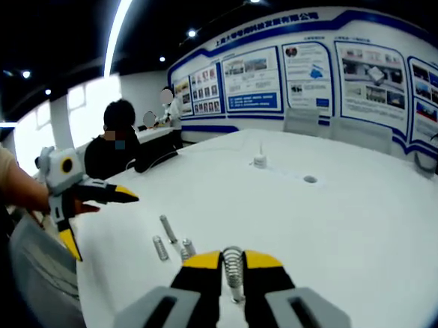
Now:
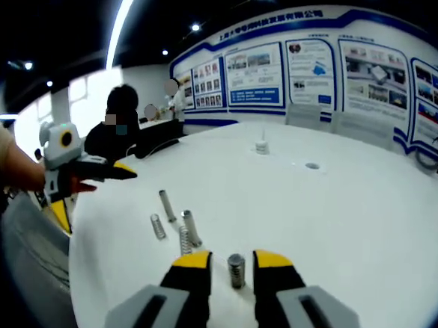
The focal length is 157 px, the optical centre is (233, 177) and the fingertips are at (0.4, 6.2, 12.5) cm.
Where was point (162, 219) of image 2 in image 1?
[164, 240]
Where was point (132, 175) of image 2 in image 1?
[134, 199]
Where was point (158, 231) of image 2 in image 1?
[161, 252]
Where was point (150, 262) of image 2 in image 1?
[154, 281]
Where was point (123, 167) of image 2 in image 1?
[125, 192]
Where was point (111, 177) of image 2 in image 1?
[114, 200]
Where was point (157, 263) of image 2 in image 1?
[161, 282]
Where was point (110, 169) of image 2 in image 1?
[112, 193]
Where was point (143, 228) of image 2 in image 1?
[146, 247]
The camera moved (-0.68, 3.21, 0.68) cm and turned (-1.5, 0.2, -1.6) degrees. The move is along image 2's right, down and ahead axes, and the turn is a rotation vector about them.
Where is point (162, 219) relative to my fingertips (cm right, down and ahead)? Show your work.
Match in image 1: (164, 240)
Lens distortion: too large to triangulate
Estimated depth ~ 25.0 cm
Right of the camera ~ -12.4 cm
Down from the camera ~ 7.4 cm
From the fingertips = (right, down, depth) - fingertips = (-12.4, 7.4, 25.0) - (0.4, 6.2, 12.5) = (-12.8, 1.2, 12.5) cm
Would closing now pinch that exact spot? no
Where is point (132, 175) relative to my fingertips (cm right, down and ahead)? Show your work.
Match in image 1: (134, 199)
Lens distortion: too large to triangulate
Estimated depth ~ 22.8 cm
Right of the camera ~ -17.0 cm
Down from the camera ~ -0.3 cm
From the fingertips = (right, down, depth) - fingertips = (-17.0, -0.3, 22.8) - (0.4, 6.2, 12.5) = (-17.4, -6.5, 10.3) cm
Would closing now pinch that exact spot? no
